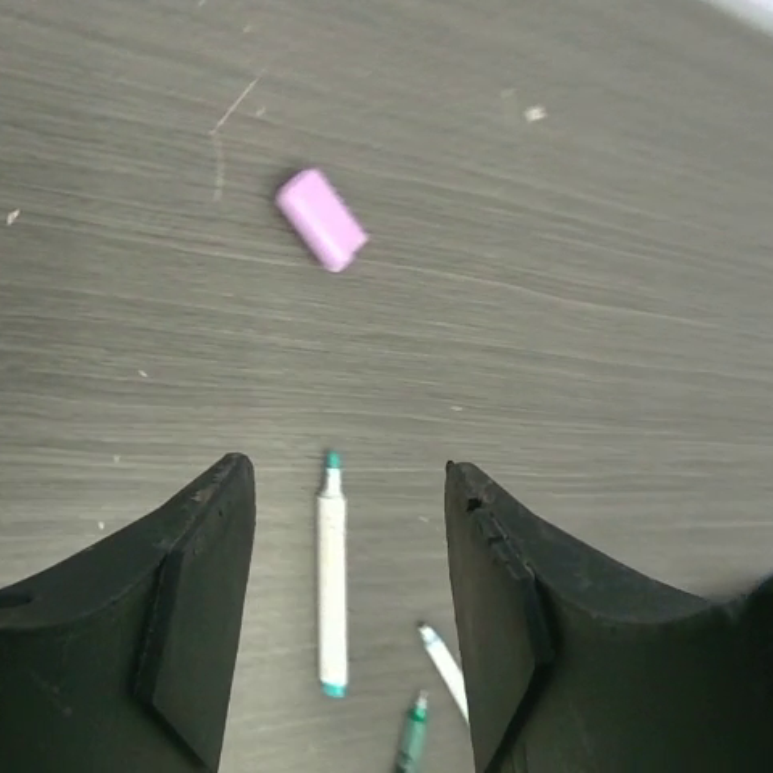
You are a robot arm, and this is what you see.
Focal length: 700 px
- Are my finger tips less than 50 centimetres off from the dark green pen at pixel <413, 733>? Answer yes or no.
- Yes
- Estimate the distance from the fingertips to the pink-purple pen cap at pixel <314, 208>.
- Approx. 17.6 centimetres
